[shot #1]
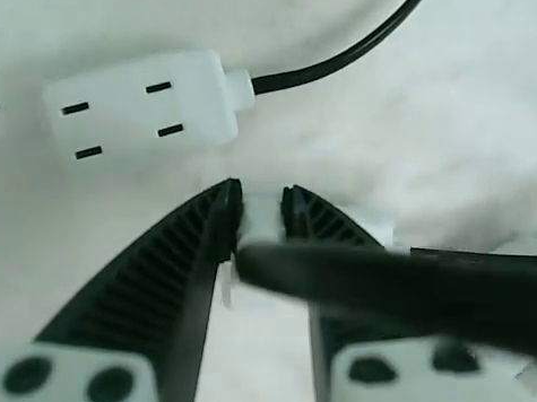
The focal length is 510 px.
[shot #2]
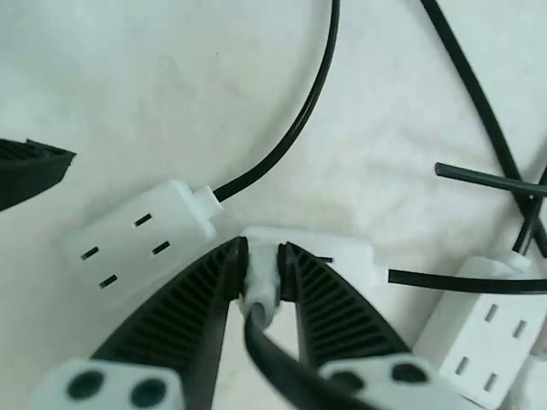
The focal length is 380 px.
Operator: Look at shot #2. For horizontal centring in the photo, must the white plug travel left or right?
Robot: right
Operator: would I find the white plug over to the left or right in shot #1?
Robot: left
